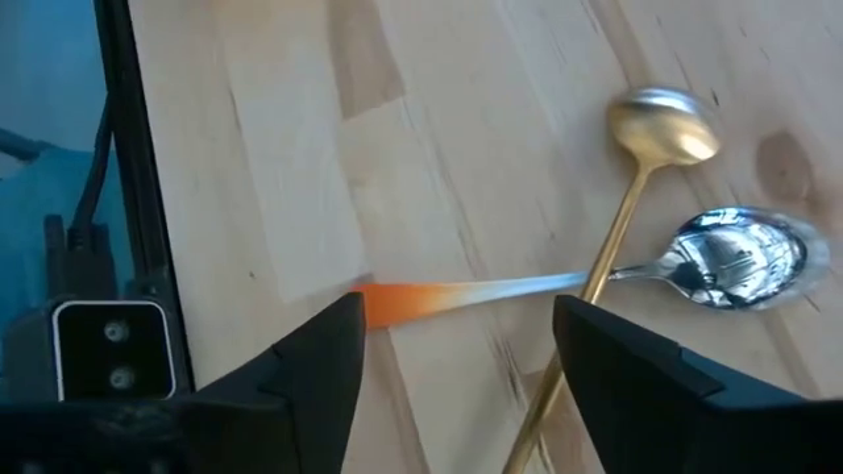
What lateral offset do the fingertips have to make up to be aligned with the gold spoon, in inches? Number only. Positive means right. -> 2.9
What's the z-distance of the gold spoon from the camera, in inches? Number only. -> 6.0
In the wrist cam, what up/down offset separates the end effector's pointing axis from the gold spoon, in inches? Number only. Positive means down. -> -1.6
